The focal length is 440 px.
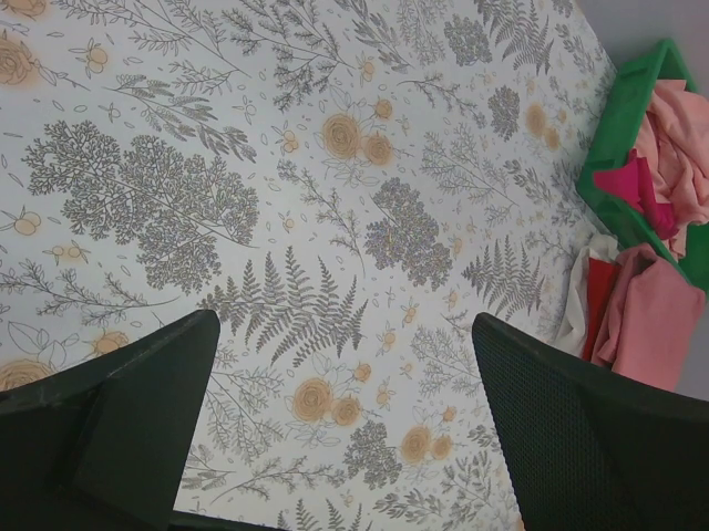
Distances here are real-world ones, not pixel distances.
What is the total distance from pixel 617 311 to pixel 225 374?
1.564 ft

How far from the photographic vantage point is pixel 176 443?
117 mm

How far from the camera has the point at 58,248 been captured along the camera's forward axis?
10.93 inches

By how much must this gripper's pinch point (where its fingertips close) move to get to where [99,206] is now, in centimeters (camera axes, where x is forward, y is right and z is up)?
(13.9, -16.4, 6.0)

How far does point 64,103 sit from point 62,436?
10.90 inches

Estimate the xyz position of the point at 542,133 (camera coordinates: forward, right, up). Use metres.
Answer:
(0.541, 0.246, 0.171)

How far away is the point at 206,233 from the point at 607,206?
53.2cm

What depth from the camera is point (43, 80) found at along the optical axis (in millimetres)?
267

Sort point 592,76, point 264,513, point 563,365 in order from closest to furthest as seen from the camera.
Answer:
1. point 563,365
2. point 264,513
3. point 592,76

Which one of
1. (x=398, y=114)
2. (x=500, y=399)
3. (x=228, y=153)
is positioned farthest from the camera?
(x=398, y=114)

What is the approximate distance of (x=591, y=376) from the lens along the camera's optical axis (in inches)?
3.51

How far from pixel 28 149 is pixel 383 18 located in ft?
1.023

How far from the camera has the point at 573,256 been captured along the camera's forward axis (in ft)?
1.967

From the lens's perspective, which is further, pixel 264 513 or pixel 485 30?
pixel 485 30

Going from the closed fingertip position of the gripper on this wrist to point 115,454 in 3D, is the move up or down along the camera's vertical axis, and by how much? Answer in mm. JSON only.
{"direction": "down", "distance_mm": 19}

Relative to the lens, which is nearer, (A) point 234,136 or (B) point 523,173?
(A) point 234,136

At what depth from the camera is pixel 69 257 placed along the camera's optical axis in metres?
0.281

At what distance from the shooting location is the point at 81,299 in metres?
0.287

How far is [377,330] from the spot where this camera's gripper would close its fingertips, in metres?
0.279

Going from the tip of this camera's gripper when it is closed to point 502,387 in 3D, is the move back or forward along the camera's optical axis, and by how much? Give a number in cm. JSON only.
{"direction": "back", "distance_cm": 2.7}

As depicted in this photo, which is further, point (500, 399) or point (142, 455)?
point (500, 399)

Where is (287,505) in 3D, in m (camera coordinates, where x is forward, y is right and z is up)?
(0.384, -0.052, -0.210)

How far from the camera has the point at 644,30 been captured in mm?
587

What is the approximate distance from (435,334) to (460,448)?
14.8 centimetres

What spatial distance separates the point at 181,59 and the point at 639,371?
61.8cm

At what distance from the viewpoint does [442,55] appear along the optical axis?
0.442 m

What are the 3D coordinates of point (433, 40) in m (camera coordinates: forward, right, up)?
(0.434, 0.089, 0.231)
